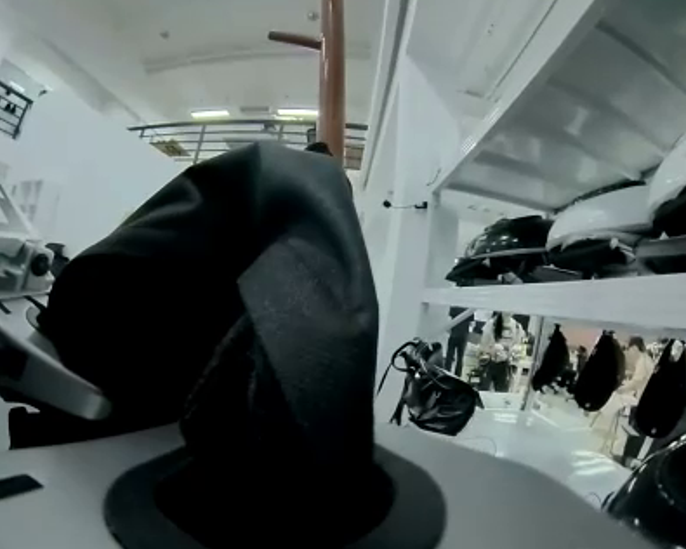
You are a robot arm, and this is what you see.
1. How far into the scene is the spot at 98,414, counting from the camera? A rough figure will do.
8 cm from the camera.
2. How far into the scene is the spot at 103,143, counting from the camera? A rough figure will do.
192 cm from the camera.
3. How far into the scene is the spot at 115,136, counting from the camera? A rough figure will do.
195 cm from the camera.
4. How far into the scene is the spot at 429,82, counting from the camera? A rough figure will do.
115 cm from the camera.
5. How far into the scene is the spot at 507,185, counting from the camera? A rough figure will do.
89 cm from the camera.
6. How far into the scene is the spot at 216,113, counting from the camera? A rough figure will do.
523 cm from the camera.
